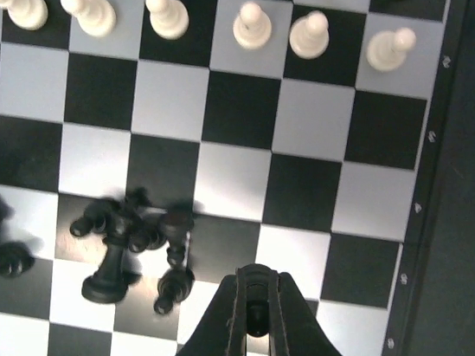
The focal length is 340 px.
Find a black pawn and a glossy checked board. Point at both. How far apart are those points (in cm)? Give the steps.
Black pawn: pixel (176, 284), depth ≈ 14.9 cm
Glossy checked board: pixel (295, 152), depth ≈ 14.8 cm
Offset in the image plane ≈ 7.8 cm
Depth offset = 14.9 − 14.8 = 0.1 cm
Straight-line distance = √(offset in the image plane² + depth offset²) = √(7.8² + 0.1²) = 7.8 cm
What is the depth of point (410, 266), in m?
0.152
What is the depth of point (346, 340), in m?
0.157
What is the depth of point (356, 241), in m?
0.151
